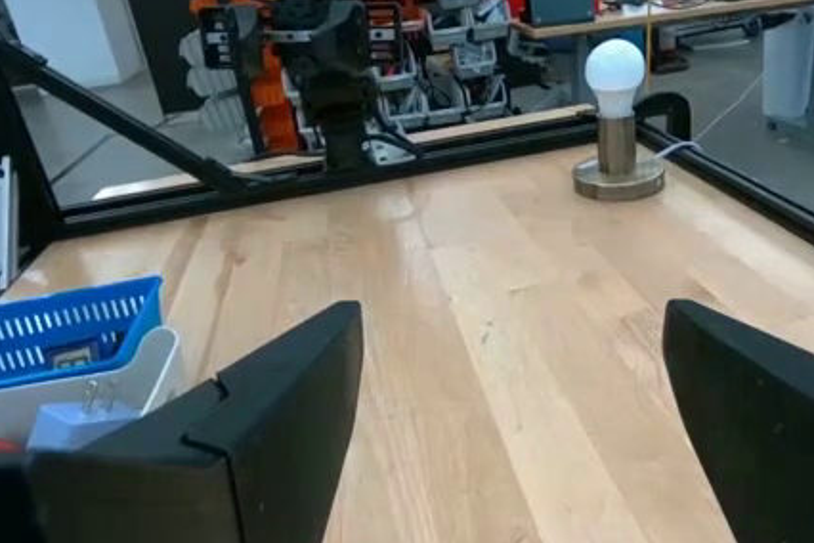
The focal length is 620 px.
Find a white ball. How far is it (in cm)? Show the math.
Pixel: (616, 60)
Edge pixels: (587, 65), (642, 65)
Apparent size = 642 - 587 = 55 px
Actual size: about 5.4 cm
Depth = focal length * actual size / apparent size = 620 * 5.4 / 55 = 60.9 cm
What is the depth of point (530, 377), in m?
0.405
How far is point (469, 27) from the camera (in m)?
2.282
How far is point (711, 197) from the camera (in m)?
0.616
